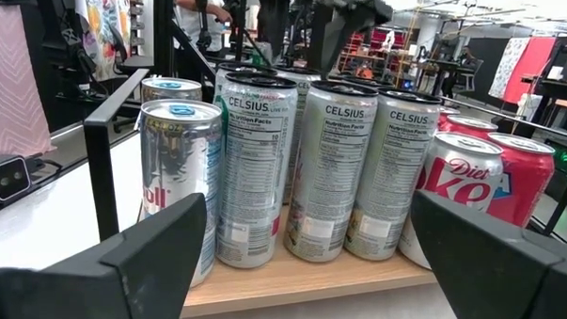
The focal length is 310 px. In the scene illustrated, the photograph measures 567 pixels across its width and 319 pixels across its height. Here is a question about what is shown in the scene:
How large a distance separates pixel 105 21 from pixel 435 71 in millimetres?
3721

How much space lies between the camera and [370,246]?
27.6 cm

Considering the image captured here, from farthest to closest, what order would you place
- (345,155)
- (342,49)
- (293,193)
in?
(342,49)
(293,193)
(345,155)

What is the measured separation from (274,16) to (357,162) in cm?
17.9

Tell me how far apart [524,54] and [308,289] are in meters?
4.623

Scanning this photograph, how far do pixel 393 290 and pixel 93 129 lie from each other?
0.977 ft

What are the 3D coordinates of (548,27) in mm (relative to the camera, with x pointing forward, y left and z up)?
(3708, -3215, 1596)

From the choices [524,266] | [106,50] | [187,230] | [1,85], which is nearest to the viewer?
[524,266]

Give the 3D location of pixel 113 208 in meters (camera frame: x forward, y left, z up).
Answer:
(0.177, 0.101, -0.029)

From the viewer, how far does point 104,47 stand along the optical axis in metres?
2.786

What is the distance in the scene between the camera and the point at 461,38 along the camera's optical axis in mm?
3888

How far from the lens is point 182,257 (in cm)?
8.6

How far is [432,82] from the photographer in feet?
12.690

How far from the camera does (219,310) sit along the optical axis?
22.7 centimetres

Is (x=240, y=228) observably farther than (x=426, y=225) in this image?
Yes

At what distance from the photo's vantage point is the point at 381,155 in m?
0.252

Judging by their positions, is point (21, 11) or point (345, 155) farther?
point (21, 11)

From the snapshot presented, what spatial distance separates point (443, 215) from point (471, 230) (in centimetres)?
1.1

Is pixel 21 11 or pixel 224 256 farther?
pixel 21 11

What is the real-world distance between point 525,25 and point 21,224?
5.021 m

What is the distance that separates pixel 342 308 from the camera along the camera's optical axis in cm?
27.8

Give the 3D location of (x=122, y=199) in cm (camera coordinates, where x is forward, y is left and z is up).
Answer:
(38.5, 20.7, -5.2)

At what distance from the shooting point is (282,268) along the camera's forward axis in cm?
26.0
